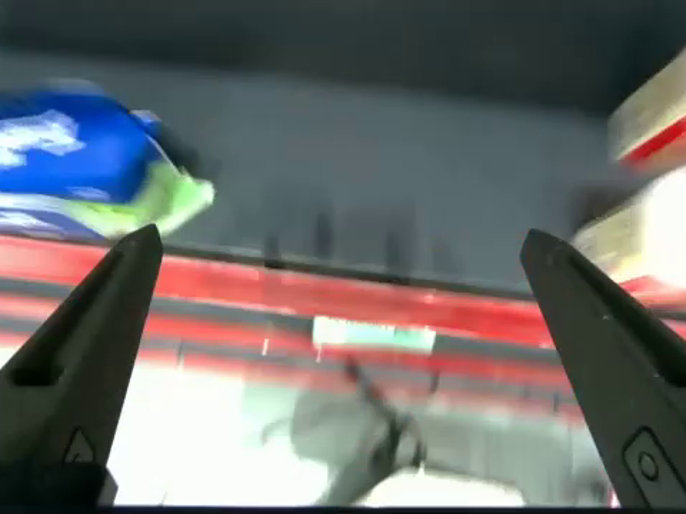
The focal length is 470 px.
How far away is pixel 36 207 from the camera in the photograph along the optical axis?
0.224 m

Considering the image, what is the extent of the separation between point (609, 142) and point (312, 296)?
0.232m

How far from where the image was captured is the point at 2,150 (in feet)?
0.671

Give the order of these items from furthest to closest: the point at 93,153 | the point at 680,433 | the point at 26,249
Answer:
1. the point at 26,249
2. the point at 93,153
3. the point at 680,433

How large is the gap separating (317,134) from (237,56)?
3.32 inches

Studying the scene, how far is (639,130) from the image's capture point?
1.046ft

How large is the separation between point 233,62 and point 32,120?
15.9 cm

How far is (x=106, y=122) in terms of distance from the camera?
0.206m

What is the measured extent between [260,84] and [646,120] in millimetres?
251

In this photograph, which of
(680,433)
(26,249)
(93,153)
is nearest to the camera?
(680,433)

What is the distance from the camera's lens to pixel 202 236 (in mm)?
295

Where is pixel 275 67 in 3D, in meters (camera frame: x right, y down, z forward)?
(-0.048, -0.134, 0.333)

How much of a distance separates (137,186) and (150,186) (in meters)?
0.013

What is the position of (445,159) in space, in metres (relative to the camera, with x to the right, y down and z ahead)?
(0.068, -0.066, 0.325)

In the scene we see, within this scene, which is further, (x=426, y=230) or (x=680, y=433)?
(x=426, y=230)

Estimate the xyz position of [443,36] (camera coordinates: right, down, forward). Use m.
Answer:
(0.073, -0.161, 0.352)

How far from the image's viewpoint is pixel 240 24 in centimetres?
34.1

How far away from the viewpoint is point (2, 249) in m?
0.292

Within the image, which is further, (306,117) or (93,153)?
(306,117)

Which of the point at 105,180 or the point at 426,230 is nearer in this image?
the point at 105,180

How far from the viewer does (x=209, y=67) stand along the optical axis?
0.329 m

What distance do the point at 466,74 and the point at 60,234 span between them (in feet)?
0.957

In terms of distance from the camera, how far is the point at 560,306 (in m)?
0.117
